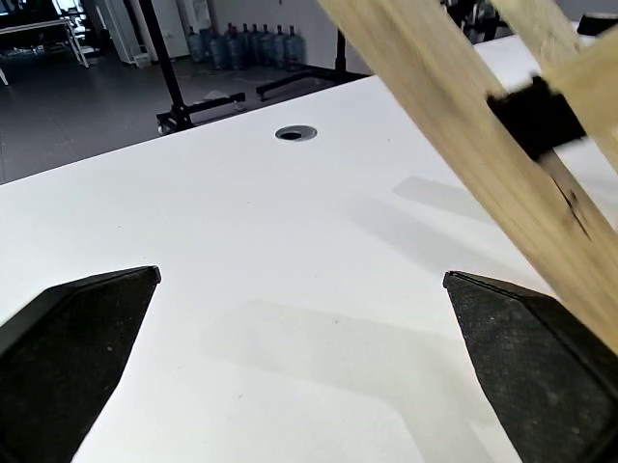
Pixel column 409, row 356 has a depth from the camera of 17 centimeters.
In camera coordinates, pixel column 574, row 243 has a depth of 11 centimeters.
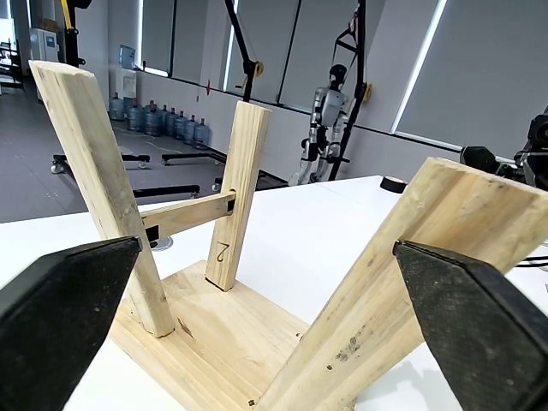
Pixel column 58, row 357 has a depth from the camera of 6 centimeters.
In camera coordinates, pixel column 79, row 283 has a depth of 7 centimeters.
